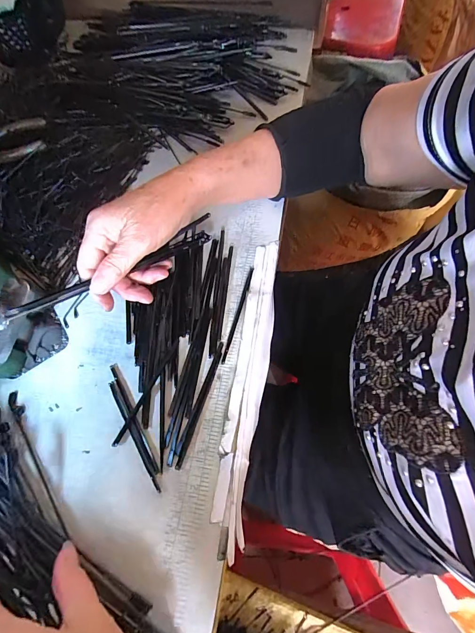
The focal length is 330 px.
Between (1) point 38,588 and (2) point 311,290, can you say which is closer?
(1) point 38,588

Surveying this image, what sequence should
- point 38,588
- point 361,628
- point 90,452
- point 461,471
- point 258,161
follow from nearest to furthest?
1. point 461,471
2. point 38,588
3. point 90,452
4. point 258,161
5. point 361,628

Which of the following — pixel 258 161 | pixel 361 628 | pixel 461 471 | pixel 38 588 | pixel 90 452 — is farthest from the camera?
pixel 361 628

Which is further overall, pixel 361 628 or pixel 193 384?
pixel 361 628

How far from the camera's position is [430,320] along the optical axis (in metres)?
0.23

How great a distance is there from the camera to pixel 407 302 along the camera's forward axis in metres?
0.25

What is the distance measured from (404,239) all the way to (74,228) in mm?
624

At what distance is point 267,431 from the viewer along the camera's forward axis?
0.44 m

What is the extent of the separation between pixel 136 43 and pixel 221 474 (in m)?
0.50

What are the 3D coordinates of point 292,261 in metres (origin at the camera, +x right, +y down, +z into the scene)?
(0.135, -0.135, 0.809)

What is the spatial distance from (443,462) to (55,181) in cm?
41.9

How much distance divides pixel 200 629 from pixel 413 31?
74.44 inches

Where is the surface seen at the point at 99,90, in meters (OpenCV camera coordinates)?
(-0.162, -0.267, 0.388)

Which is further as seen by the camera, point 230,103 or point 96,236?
point 230,103

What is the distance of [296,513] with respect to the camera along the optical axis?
397 millimetres

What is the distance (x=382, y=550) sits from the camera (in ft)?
1.12

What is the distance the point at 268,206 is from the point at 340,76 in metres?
0.51

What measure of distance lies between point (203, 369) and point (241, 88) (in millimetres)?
344

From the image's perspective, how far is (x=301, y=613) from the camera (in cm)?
39.5

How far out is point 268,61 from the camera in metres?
0.43

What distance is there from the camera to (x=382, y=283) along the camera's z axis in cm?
28.6

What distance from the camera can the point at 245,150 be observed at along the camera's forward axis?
0.29 m

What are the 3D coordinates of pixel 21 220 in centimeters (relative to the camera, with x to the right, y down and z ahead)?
(-22.1, -9.9, 33.7)
